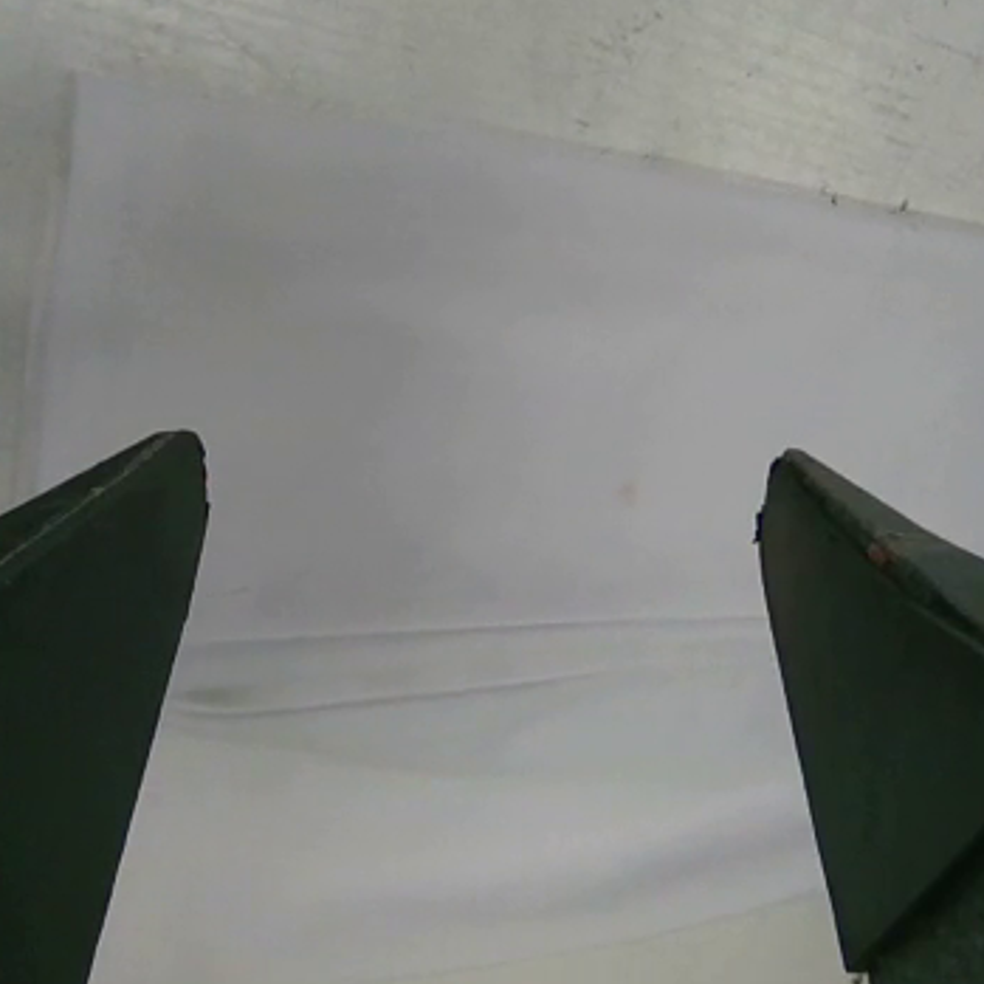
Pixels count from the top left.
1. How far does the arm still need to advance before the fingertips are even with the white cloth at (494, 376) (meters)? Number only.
0.077
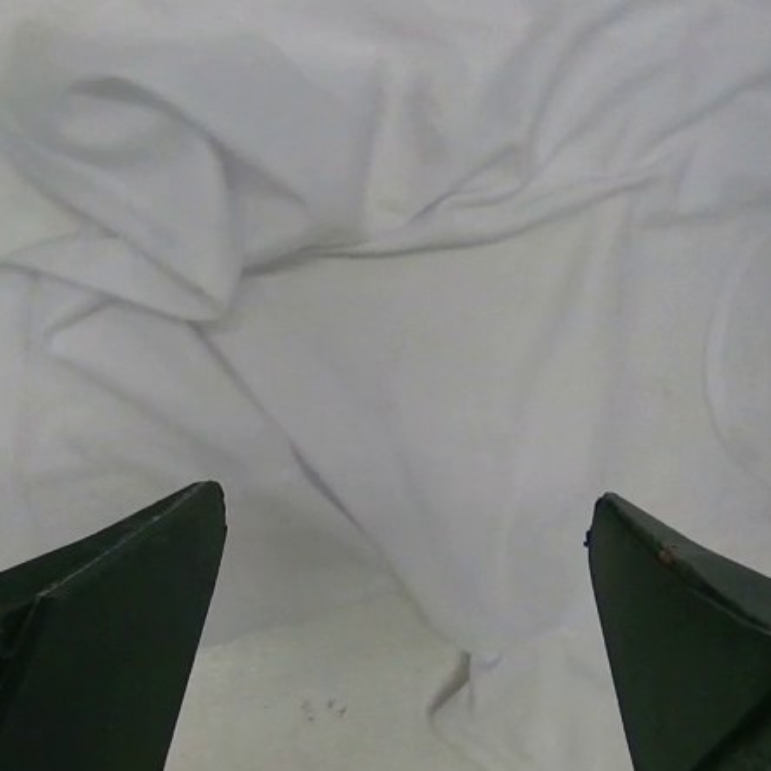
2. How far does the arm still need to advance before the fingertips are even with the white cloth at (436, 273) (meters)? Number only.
0.202
